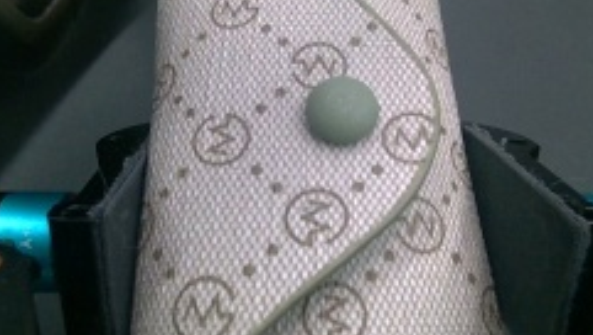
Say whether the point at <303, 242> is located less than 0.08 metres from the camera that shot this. Yes.
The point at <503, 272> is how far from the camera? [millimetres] 76 millimetres.
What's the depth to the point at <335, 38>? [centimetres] 7.4 centimetres.
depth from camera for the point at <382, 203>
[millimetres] 66 millimetres.
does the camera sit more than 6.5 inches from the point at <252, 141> No.
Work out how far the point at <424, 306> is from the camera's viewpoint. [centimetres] 6.6 centimetres.
